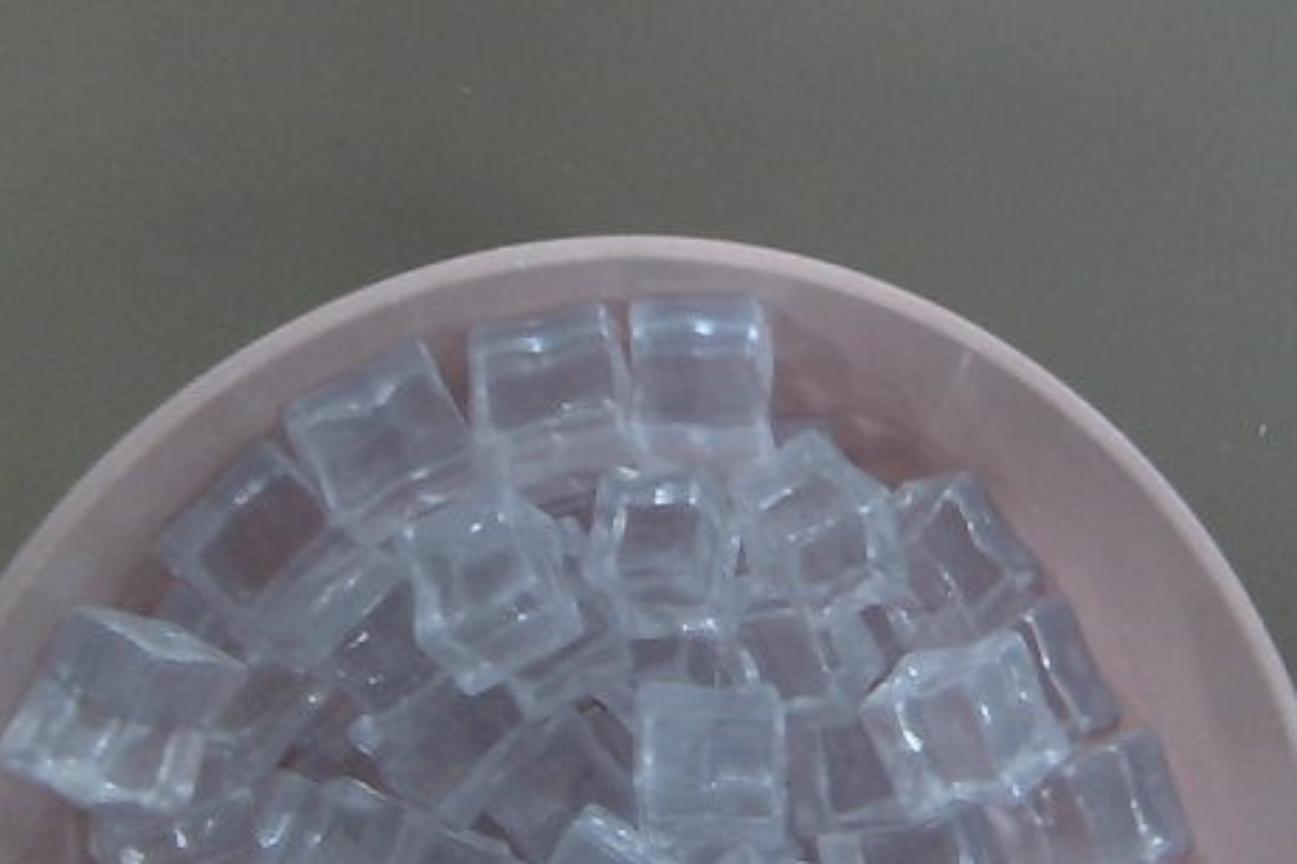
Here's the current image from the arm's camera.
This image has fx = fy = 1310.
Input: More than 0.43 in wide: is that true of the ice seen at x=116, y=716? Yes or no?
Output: Yes.
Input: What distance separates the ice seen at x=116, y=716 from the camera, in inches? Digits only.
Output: 7.3
